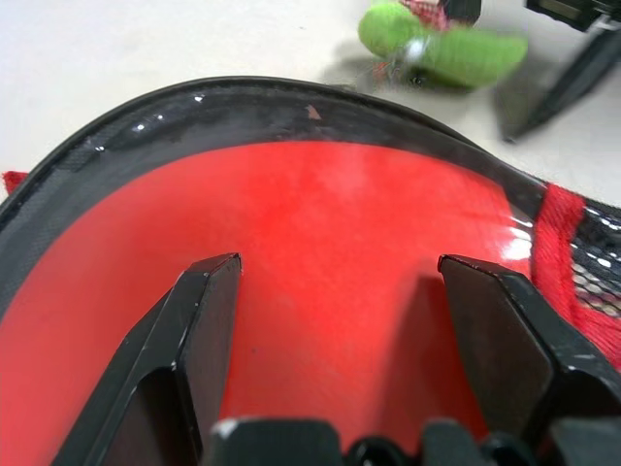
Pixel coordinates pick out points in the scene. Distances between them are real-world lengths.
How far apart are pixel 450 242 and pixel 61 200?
4.78 inches

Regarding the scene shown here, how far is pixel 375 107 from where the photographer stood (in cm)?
14.2

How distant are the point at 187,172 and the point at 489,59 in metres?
0.131

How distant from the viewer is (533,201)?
121 mm

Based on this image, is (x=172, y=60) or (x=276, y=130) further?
(x=172, y=60)

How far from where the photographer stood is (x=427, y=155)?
13.4 centimetres

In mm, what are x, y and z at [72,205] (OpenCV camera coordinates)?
(-74, -9, 119)

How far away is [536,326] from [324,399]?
0.167 feet

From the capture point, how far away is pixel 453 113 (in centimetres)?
16.8

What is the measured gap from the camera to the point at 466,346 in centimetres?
8.8

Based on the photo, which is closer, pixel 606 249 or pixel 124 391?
pixel 124 391

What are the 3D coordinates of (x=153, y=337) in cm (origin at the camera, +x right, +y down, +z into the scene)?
(-2.6, 1.7, 6.4)

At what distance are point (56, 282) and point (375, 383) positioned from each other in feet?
0.299

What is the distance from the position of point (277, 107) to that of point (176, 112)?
0.036 metres

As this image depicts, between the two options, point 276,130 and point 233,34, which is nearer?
point 276,130

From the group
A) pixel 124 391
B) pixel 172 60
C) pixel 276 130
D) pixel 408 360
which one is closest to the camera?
pixel 124 391

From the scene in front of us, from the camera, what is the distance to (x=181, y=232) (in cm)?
11.7

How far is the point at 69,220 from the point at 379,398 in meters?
0.104

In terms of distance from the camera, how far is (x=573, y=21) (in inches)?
6.37

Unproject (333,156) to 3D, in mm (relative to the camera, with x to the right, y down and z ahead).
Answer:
(8, -27, 134)

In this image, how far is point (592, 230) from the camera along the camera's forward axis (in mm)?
113

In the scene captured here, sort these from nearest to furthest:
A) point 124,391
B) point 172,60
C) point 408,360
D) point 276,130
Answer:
point 124,391 < point 408,360 < point 276,130 < point 172,60

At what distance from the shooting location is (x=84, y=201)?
120mm
